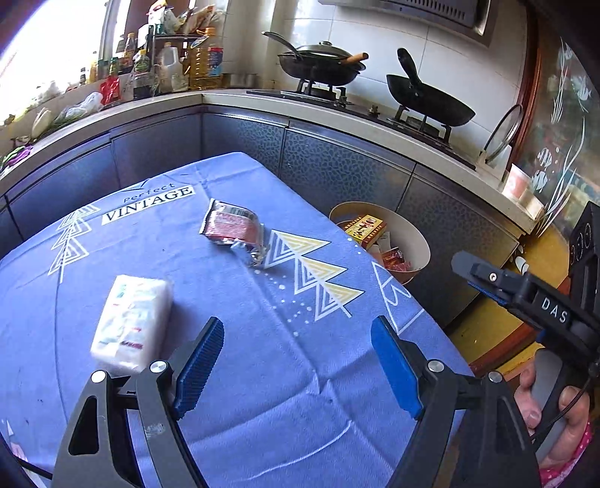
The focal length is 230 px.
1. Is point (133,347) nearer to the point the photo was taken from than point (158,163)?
Yes
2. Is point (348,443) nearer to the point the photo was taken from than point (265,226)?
Yes
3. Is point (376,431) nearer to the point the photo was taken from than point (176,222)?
Yes
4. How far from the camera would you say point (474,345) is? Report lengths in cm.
49.0 cm, roughly.
